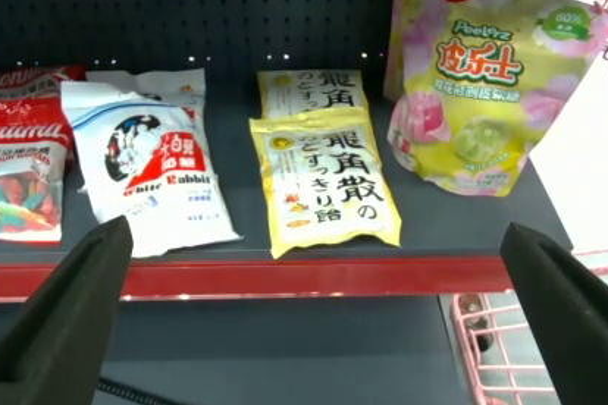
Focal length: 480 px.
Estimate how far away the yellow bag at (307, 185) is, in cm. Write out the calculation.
Physical span ≈ 11.9 cm
Endpoints: (265, 193), (380, 173)
Span in the image = √((380 − 265)² + (193 − 173)²) = 117 px
Distance from the camera = focal length × physical span / span in the image = 480 × 11.9 / 117 = 48.8 cm
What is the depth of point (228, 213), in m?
0.480
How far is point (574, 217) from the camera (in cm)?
113.9
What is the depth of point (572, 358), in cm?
9.9
